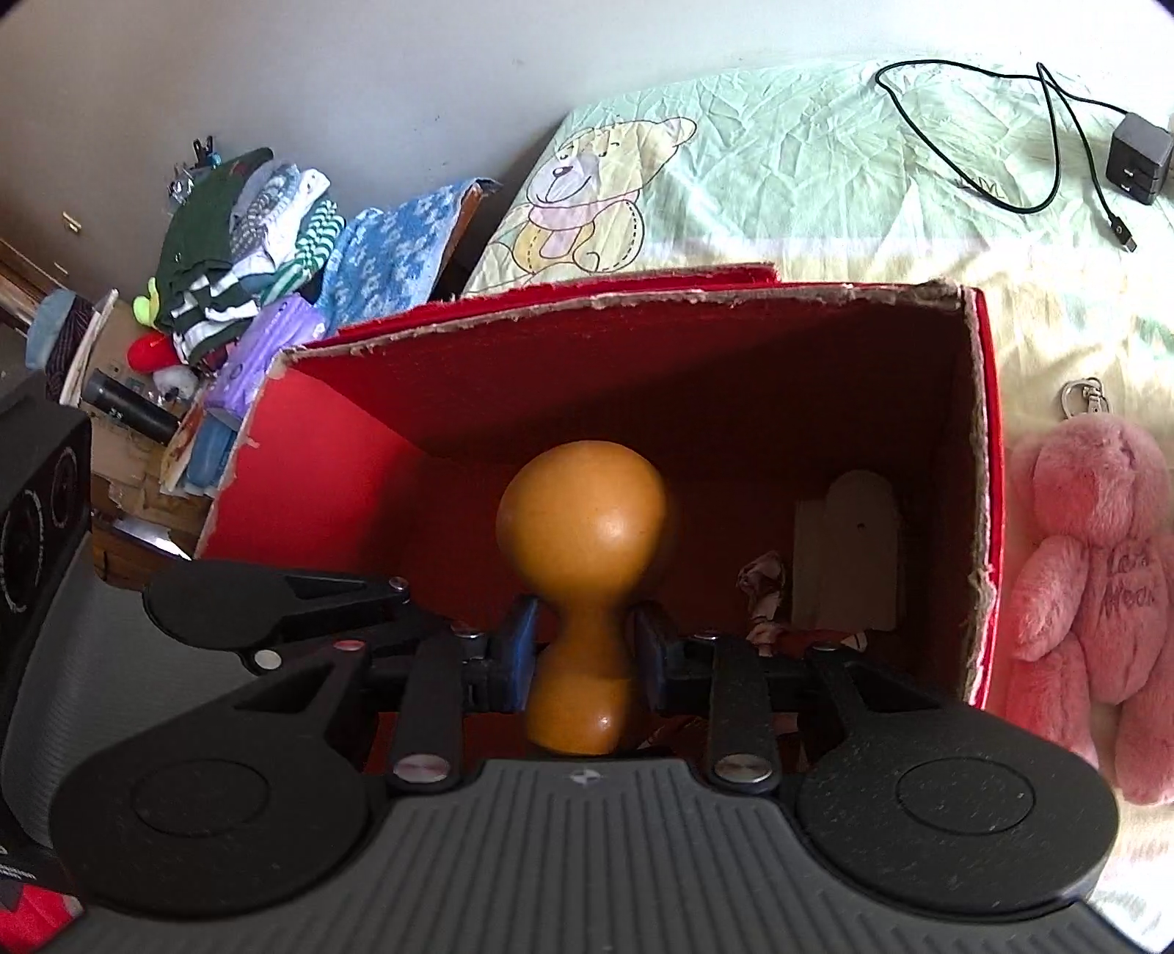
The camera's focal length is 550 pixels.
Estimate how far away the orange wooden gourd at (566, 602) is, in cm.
13.1
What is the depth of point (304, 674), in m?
0.074
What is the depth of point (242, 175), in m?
0.479
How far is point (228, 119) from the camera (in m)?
0.538
